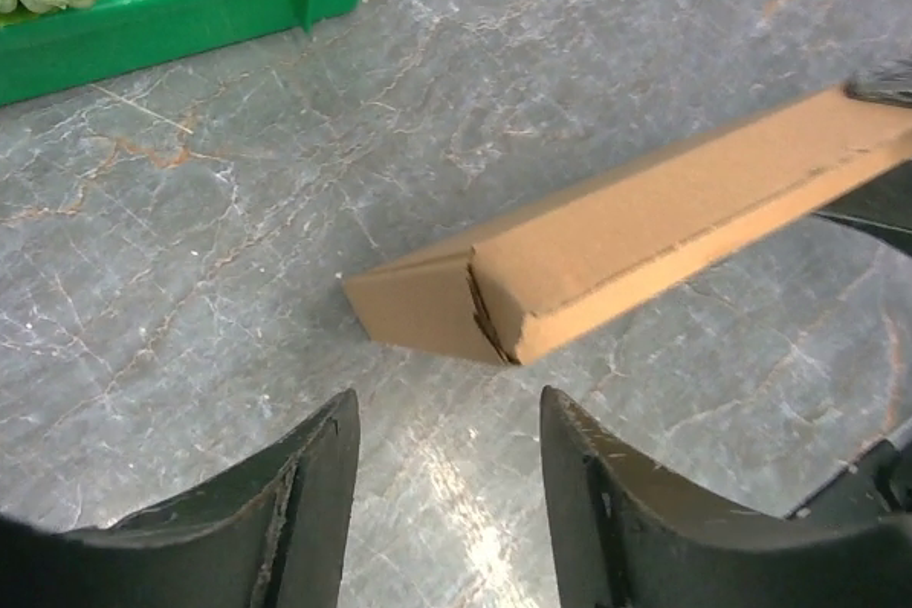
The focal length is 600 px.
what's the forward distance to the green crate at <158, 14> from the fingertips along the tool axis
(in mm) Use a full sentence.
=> Measured along the approach axis, the fingertips are short of the green crate at <158, 14> by 165 millimetres.
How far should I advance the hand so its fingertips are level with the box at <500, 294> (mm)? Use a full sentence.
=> In the pointing direction, the distance still to close between the jaws and the box at <500, 294> is 22 millimetres.
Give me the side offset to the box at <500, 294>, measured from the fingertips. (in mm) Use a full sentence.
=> The left/right gap between the gripper fingers and the box at <500, 294> measures 13 millimetres to the right.
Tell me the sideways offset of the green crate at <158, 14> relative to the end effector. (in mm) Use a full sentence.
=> The off-center distance of the green crate at <158, 14> from the gripper centerline is 114 millimetres to the left.
